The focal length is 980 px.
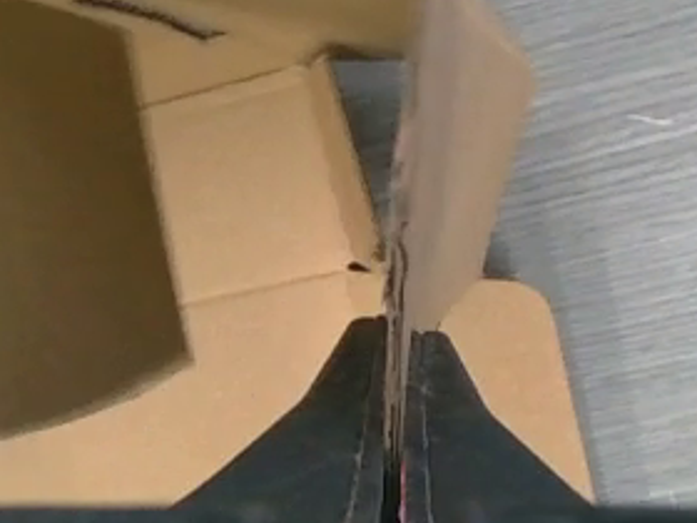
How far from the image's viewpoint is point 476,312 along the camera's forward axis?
0.929ft

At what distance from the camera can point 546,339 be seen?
0.282 m

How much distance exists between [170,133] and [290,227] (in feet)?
0.147

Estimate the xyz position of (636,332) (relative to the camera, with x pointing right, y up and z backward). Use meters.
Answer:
(0.085, -0.021, -0.284)

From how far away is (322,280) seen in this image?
0.290 m

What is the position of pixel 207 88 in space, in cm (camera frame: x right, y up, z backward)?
(-4.0, 5.0, -28.4)

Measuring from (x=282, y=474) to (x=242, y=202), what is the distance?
0.675ft

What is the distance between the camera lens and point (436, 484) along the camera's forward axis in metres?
0.086

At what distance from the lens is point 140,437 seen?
30.6 centimetres

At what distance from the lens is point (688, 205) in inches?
10.92

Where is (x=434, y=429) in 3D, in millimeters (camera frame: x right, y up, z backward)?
(9, -17, -101)

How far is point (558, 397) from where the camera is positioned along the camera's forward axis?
0.283m

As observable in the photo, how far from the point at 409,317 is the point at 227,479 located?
0.159 feet

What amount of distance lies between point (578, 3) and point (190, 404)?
0.167 m

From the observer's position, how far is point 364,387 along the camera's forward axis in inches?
4.51

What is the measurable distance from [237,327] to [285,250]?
0.028 metres

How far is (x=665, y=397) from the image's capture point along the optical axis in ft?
0.936

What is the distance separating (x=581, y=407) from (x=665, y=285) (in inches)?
1.75
